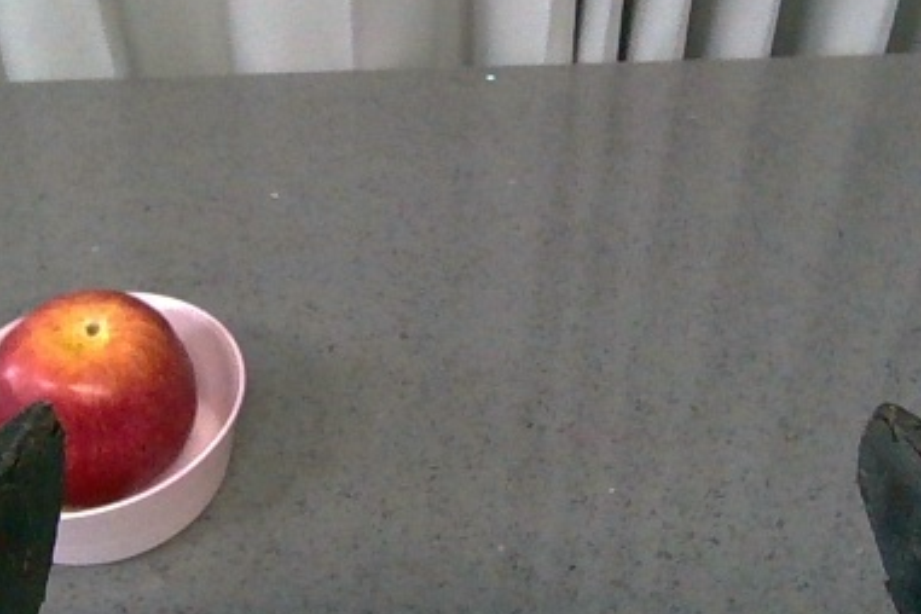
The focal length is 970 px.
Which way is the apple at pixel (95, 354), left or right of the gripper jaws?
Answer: Hmm, left.
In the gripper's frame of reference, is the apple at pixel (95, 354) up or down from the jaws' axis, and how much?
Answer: It's 0.153 meters down.
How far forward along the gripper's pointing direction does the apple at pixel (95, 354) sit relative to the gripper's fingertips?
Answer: Around 0.206 meters to go.
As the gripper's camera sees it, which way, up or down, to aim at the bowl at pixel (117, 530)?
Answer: Move down in the image.
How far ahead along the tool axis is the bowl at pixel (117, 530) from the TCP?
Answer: 0.171 meters more.
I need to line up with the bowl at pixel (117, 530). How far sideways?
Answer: It comes to 0.106 meters left.
